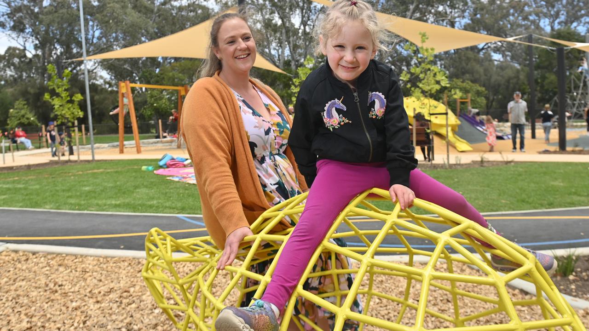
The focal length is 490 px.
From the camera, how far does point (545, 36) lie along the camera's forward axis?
4538cm

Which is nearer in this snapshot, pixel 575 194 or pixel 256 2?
pixel 575 194

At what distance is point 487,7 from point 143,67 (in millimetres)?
31935

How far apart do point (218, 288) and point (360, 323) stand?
1.89m

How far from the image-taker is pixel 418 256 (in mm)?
4352

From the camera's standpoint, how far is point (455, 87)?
32.2 m

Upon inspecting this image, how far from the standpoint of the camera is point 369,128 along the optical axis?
2.00m

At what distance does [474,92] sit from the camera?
34.5 m

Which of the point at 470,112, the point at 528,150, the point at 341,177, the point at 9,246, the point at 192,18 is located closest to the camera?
the point at 341,177

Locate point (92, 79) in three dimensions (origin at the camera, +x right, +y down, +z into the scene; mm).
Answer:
(-17054, -7253, 41312)

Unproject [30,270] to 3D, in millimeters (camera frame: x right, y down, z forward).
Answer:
(-2392, 949, 4430)

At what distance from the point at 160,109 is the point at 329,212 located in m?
29.7

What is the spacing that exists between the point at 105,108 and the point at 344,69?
40.6 metres

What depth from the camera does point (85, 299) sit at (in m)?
3.72

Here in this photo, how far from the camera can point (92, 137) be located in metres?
15.8

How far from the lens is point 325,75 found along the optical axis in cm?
213

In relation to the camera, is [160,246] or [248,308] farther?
[160,246]

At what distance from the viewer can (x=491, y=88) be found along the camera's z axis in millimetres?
43281

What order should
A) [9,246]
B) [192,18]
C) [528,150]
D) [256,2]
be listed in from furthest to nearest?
[192,18] > [256,2] > [528,150] > [9,246]

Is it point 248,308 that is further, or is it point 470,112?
point 470,112

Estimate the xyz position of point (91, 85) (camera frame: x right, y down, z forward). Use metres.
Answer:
(-16.54, -6.51, 39.88)

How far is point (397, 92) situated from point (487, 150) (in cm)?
1615

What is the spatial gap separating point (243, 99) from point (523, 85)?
40938 mm
